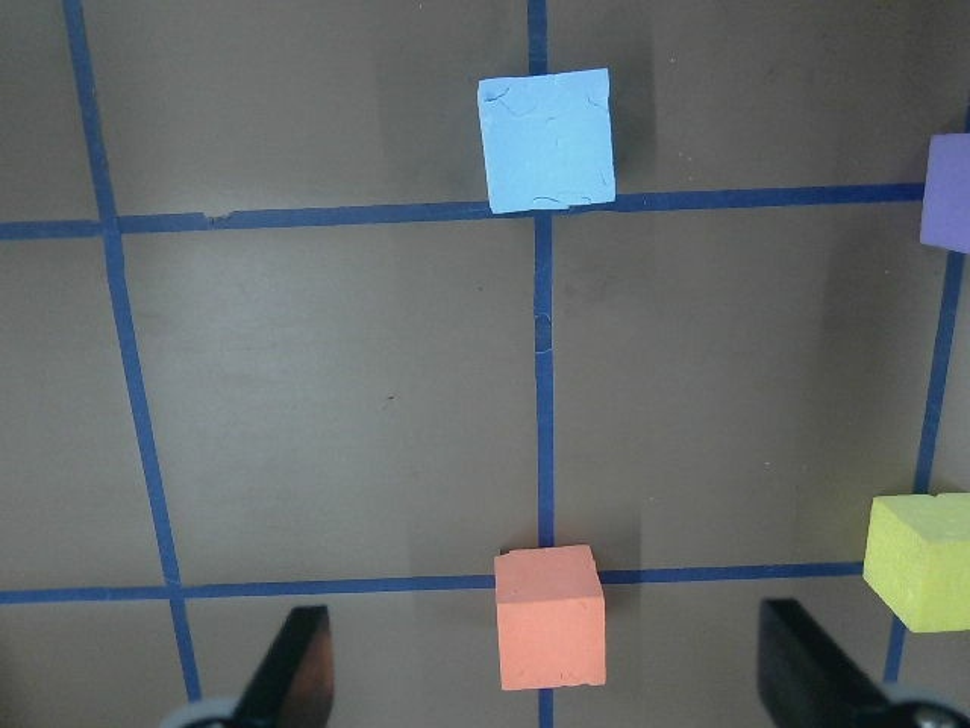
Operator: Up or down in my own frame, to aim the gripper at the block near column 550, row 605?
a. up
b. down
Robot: b
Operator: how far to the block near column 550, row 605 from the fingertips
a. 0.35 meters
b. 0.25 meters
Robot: b
